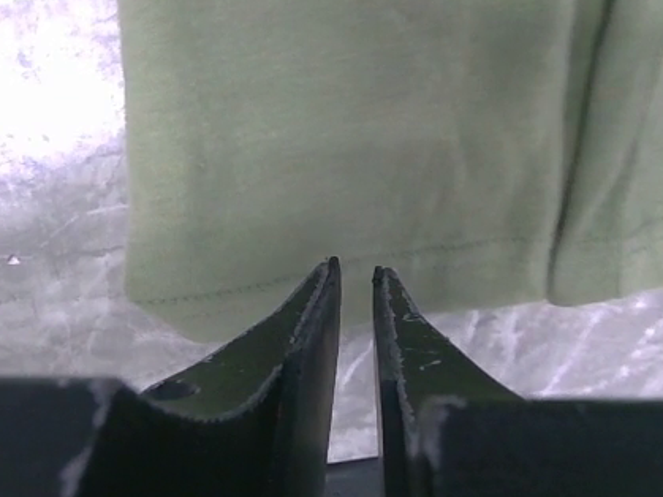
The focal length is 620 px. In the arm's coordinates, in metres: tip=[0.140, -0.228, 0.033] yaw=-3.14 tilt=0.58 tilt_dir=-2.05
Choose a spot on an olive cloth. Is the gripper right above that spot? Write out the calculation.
Olive cloth: at (567, 62)
Spot straight below the gripper: (335, 240)
Gap right in the image ≈ 0.065 m
Gap up in the image ≈ 0.046 m
Image right, in the arm's axes = (cos(yaw), sin(yaw)) = (cos(-3.14), sin(-3.14)) = (-1.000, -0.002)
Image up, in the arm's axes = (-sin(yaw), cos(yaw)) = (0.002, -1.000)
Move = gap right × image right + gap up × image up = 0.065 × (-1.000, -0.002) + 0.046 × (0.002, -1.000) = (-0.065, -0.046) m
Goal = tip + move = (0.140, -0.228) + (-0.065, -0.046) = (0.075, -0.274) m
Distance to move = √((-0.065)² + (-0.046)²) = 0.080 m
Lined up (within 0.02 m)? 0.080 ≥ 0.02, so no
